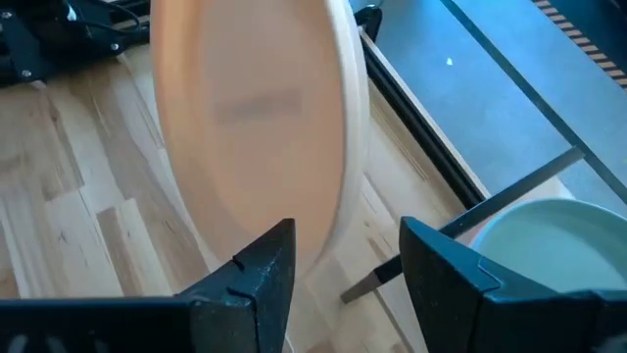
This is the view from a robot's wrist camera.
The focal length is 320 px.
Which is the closer of the two, the spot at pixel (577,192) or the spot at pixel (58,49)?
1. the spot at pixel (58,49)
2. the spot at pixel (577,192)
1.
What's the range from the camera to the spot at pixel (119,288)?
1. 624mm
2. 186mm
3. 340mm
3.
How far off is the spot at pixel (63,178) from whoever took this picture?
1. 217mm
2. 125mm
3. 377mm
4. 72mm
3.
How far is the spot at pixel (138,193) from me, looking through this camera?
1. 245mm
2. 381mm
3. 594mm
2.
